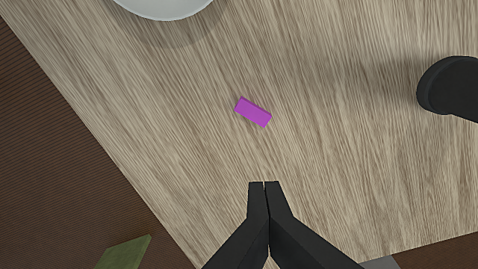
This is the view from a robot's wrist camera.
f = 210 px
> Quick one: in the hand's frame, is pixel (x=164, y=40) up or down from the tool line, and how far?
up by 3.4 inches
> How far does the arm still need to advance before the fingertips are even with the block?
9.4 inches
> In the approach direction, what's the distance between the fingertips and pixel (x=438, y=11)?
10.0 inches
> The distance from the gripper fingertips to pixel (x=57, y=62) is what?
15.7 inches
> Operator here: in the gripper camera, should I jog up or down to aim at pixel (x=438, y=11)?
up
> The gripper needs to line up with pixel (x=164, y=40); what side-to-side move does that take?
left by 5.0 inches
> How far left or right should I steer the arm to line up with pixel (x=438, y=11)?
right by 10.7 inches
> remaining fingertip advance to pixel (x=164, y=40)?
10.1 inches
